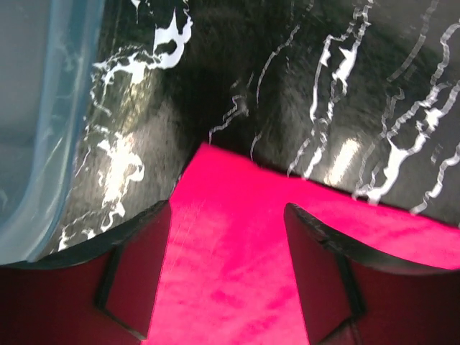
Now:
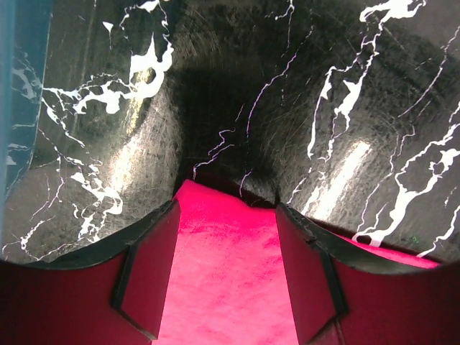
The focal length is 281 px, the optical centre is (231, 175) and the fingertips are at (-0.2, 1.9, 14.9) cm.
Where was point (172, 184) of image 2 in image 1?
[189, 149]
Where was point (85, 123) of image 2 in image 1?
[112, 93]
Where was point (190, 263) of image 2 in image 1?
[205, 226]
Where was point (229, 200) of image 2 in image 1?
[241, 161]
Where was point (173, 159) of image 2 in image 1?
[191, 125]
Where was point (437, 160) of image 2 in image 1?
[422, 119]
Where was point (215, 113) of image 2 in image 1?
[229, 81]
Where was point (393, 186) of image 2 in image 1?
[386, 146]
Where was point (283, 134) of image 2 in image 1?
[288, 99]
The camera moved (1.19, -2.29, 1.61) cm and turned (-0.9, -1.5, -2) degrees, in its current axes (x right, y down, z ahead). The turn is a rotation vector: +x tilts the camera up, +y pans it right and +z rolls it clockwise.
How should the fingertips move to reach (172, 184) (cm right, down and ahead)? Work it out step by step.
Same point in image 1: (189, 149)
Lens distortion: small
Corrected for the turn = (189, 149) rotated by (0.9, 1.5, 2) degrees = (197, 143)
Parallax in y = 143 - 184 = -41 px
Pixels from centre = 143 - 175 = -32 px
Depth = (focal length × move down - pixels from centre × move ahead) / parallax = (281 × (-2.29) - (-32) × 1.61) / (-41) = (-643.49 - (-51.52)) / (-41) = -591.97 / (-41) = 14.4 cm
Right of the camera = (x - centre x) × depth / focal length = (172 - 231) × 14.4 / 281 = -3.0 cm
Down from the camera = (y - centre y) × depth / focal length = (184 - 175) × 14.4 / 281 = 0.5 cm
Offset = (right, down, depth) - fingertips = (-3.0, 0.5, 14.4) - (-0.2, 1.9, 14.9) = (-2.8, -1.4, -0.5) cm
Would closing now pinch that exact spot? maybe
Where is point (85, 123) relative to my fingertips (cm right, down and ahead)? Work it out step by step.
Same point in image 1: (112, 93)
Lens distortion: small
Corrected for the turn = (112, 93) rotated by (0.9, 1.5, 2) degrees = (123, 85)
Parallax in x = 123 - 85 = 38 px
Pixels from centre = 123 - 231 = -108 px
Depth = (focal length × move right - pixels from centre × move ahead) / parallax = (281 × 1.19 - (-108) × 1.61) / 38 = (334.39 - (-173.88)) / 38 = 508.27 / 38 = 13.4 cm
Right of the camera = (x - centre x) × depth / focal length = (85 - 231) × 13.4 / 281 = -7.0 cm
Down from the camera = (y - centre y) × depth / focal length = (123 - 175) × 13.4 / 281 = -2.5 cm
Offset = (right, down, depth) - fingertips = (-7.0, -2.5, 13.4) - (-0.2, 1.9, 14.9) = (-6.8, -4.4, -1.5) cm
Would closing now pinch that exact spot? no
